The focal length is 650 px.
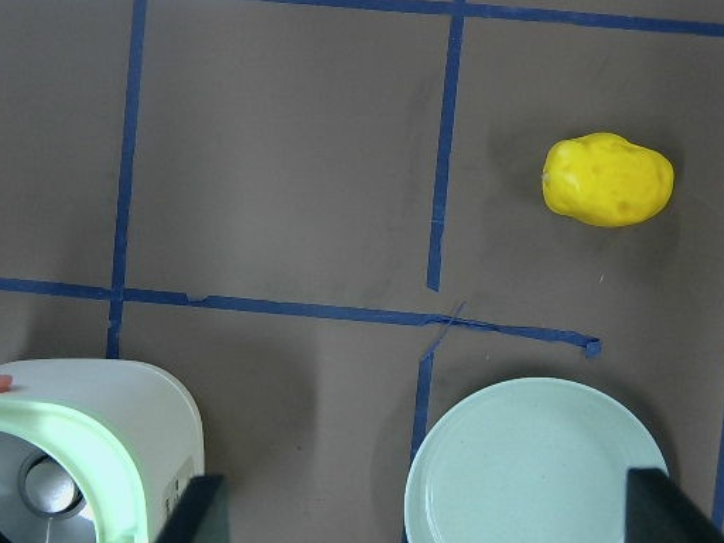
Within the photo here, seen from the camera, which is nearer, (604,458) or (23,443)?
(23,443)

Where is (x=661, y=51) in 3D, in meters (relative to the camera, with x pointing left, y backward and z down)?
(-0.226, -0.481, -0.166)

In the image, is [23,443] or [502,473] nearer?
[23,443]

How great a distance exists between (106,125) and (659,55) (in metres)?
0.42

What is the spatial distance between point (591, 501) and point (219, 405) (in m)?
0.29

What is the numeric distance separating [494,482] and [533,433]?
0.160 feet

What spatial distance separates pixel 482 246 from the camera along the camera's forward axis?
1.637 ft

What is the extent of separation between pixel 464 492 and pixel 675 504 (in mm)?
396

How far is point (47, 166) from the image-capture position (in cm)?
51.0

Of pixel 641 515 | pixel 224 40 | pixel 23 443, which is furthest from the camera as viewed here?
pixel 224 40

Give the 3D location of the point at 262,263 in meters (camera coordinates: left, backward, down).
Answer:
(0.077, -0.508, -0.006)

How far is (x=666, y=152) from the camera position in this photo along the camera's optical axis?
1.596ft

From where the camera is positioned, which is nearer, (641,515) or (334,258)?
(641,515)

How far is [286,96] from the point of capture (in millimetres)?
497

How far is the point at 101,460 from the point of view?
35.2 centimetres

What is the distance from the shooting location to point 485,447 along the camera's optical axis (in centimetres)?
50.0

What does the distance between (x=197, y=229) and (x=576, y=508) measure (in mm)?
361

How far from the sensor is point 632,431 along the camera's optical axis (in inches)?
19.12

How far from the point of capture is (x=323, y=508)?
52.1cm

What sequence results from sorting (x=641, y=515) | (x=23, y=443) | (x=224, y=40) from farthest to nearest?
(x=224, y=40) > (x=23, y=443) > (x=641, y=515)

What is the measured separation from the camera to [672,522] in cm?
12.4

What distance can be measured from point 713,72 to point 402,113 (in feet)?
0.78

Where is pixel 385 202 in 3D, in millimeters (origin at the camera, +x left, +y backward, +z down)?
(-18, -500, -53)
